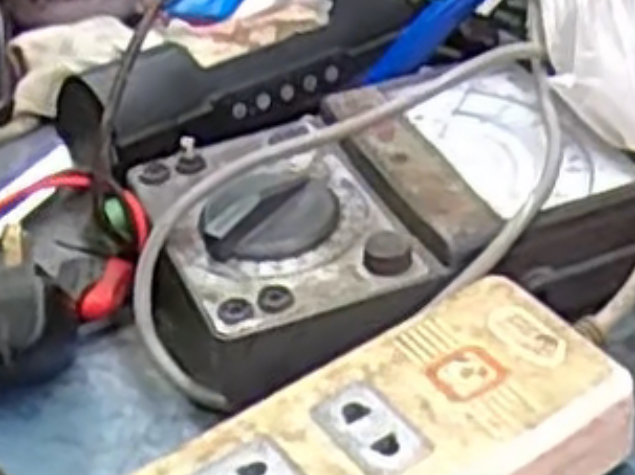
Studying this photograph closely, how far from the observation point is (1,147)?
0.60m

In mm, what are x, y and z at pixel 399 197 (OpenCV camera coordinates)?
(28, -14, 458)

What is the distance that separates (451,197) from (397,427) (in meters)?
0.10

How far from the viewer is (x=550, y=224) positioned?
436 millimetres

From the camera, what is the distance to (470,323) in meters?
0.40

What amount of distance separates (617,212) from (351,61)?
156mm

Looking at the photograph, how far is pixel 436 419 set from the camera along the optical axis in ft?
1.23

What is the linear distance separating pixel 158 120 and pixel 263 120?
40 millimetres

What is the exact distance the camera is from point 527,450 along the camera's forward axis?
365mm

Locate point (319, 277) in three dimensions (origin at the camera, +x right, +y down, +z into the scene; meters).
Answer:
(0.001, 0.013, 0.432)

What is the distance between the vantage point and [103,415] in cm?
45.4

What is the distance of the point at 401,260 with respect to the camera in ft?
1.42

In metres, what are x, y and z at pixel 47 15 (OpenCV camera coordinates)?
(-0.129, -0.107, 0.655)

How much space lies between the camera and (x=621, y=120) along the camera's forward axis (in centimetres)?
45.5

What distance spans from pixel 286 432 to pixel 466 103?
18.0 centimetres

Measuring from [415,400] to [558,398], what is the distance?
41 millimetres

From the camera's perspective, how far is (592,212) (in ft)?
1.45

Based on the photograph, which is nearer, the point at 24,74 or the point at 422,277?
the point at 422,277

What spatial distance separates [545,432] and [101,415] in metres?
0.16
